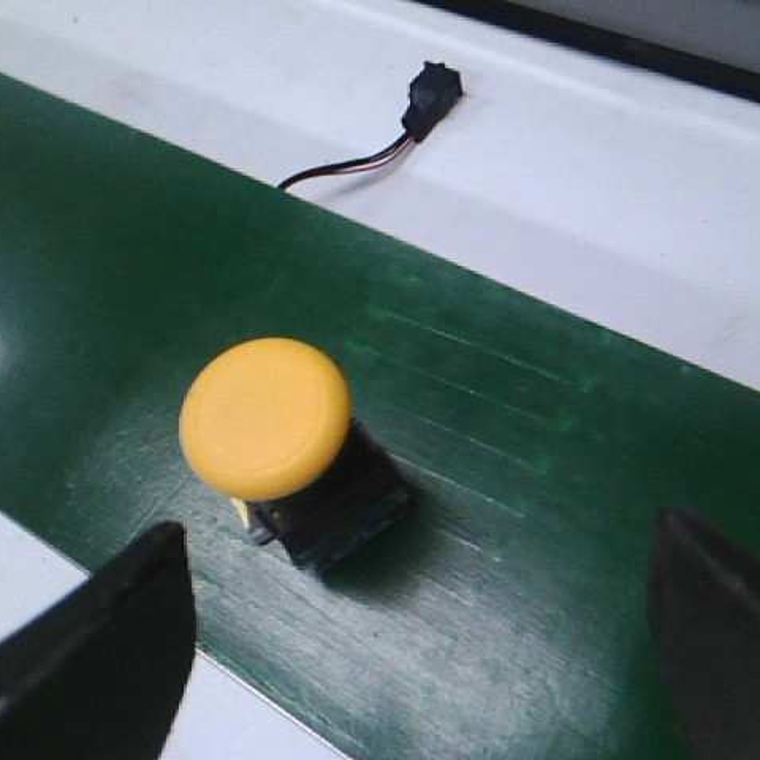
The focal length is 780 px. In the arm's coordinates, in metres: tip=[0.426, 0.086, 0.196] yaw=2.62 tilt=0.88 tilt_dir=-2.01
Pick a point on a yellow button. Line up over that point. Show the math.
Yellow button: pixel (266, 412)
Where the gripper would land: (479, 679)
Gap right in the picture ≈ -0.039 m
Gap up in the picture ≈ 0.046 m
Picture right, in the arm's axes = (cos(yaw), sin(yaw)) = (cos(2.62), sin(2.62)) = (-0.867, 0.498)
Picture up, in the arm's axes = (-sin(yaw), cos(yaw)) = (-0.498, -0.867)
Move = gap right × picture right + gap up × picture up = -0.039 × (-0.867, 0.498) + 0.046 × (-0.498, -0.867) = (0.011, -0.059) m
Target = tip + move = (0.426, 0.086) + (0.011, -0.059) = (0.437, 0.027) m
Length of the move = √(0.011² + (-0.059)²) = 0.060 m
Lined up to begin with (within 0.02 m)? 0.060 ≥ 0.02, so no
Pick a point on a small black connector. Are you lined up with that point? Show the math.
Small black connector: pixel (436, 91)
Where the gripper would land: (479, 679)
Gap right in the picture ≈ -0.008 m
Gap up in the picture ≈ 0.275 m
Picture right, in the arm's axes = (cos(yaw), sin(yaw)) = (cos(2.62), sin(2.62)) = (-0.867, 0.498)
Picture up, in the arm's axes = (-sin(yaw), cos(yaw)) = (-0.498, -0.867)
Move = gap right × picture right + gap up × picture up = -0.008 × (-0.867, 0.498) + 0.275 × (-0.498, -0.867) = (-0.130, -0.242) m
Target = tip + move = (0.426, 0.086) + (-0.130, -0.242) = (0.296, -0.156) m
Length of the move = √((-0.130)² + (-0.242)²) = 0.275 m
Lined up (within 0.02 m)? 0.275 ≥ 0.02, so no
